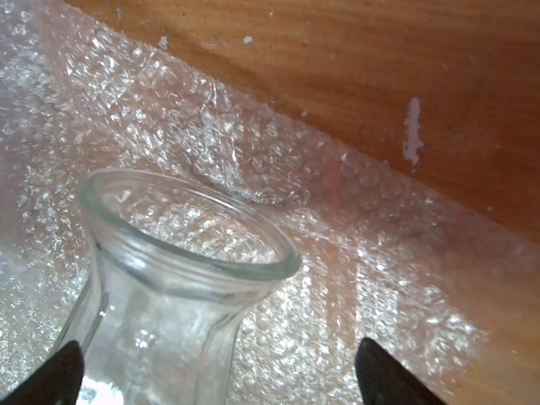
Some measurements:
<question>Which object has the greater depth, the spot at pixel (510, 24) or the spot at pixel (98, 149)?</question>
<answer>the spot at pixel (98, 149)</answer>
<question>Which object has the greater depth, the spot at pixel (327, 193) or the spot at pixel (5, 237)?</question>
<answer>the spot at pixel (5, 237)</answer>
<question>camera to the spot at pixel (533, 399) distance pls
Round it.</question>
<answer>6 inches</answer>
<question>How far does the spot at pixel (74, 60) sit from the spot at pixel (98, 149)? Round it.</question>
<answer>2 inches</answer>
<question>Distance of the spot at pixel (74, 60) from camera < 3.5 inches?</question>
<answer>no</answer>
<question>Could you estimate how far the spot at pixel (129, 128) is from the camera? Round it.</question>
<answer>6 inches</answer>
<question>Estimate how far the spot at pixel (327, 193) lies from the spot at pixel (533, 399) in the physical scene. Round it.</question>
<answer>5 inches</answer>
